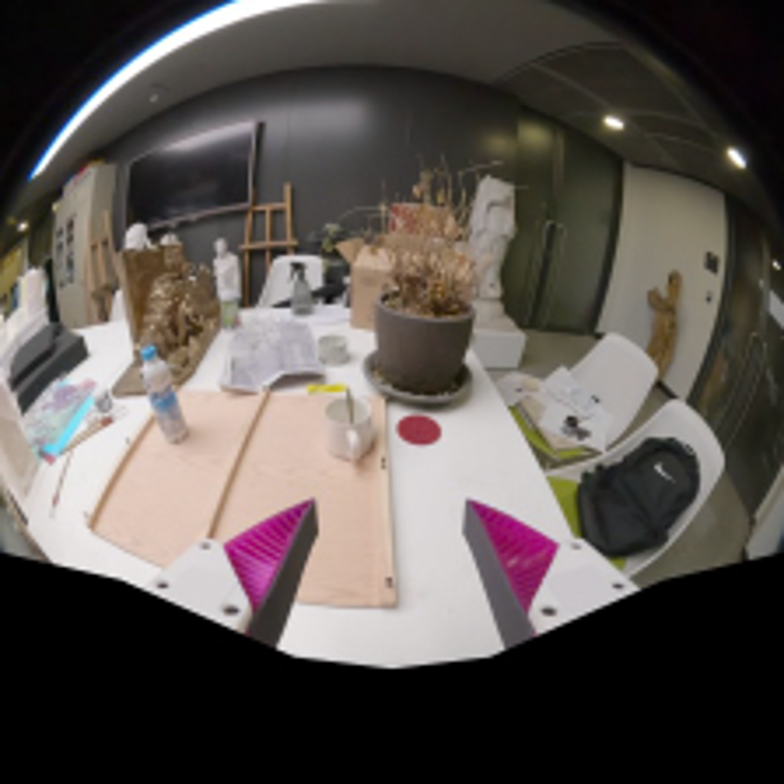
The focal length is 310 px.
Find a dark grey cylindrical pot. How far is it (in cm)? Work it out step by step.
Position in the image: (418, 355)
Edges: (381, 343), (464, 355)
Size in pixels = √((464 - 381)² + (355 - 343)²) = 84 px
Real size ≈ 18.4 cm
Depth = focal length · real size / size in pixels = 310 · 18.4 / 84 = 67.9 cm
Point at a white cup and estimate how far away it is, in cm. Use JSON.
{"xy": [348, 439], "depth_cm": 50.6}
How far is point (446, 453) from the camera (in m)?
0.573
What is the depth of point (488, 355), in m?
2.338
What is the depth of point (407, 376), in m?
0.670
